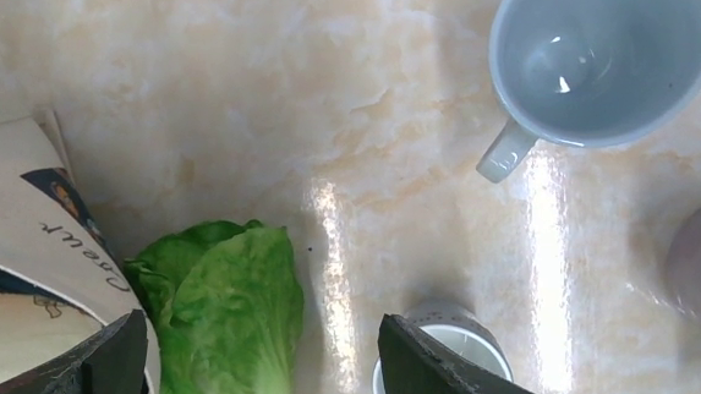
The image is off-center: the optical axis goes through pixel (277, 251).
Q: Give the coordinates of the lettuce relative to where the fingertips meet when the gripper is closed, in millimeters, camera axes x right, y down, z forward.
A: -31, -4, 146
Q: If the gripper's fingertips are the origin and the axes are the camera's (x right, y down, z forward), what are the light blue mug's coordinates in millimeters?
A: 174, -130, 121
